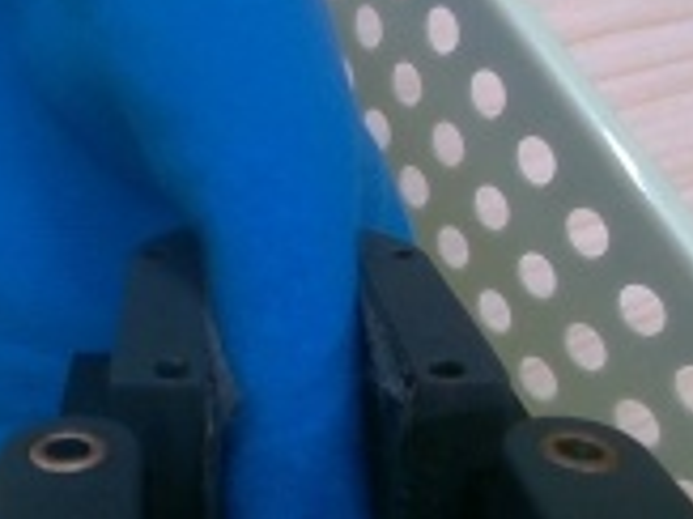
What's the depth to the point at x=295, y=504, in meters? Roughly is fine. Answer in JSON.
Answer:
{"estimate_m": 0.08}
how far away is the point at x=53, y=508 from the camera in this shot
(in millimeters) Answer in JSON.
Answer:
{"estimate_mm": 62}
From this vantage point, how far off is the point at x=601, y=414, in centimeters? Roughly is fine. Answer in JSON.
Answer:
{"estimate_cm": 17}
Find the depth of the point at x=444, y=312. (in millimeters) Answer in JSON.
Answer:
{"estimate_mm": 89}
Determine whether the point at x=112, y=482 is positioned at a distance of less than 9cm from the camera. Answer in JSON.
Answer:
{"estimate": true}
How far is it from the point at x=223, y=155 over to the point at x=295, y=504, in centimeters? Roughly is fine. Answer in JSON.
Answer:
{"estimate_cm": 3}
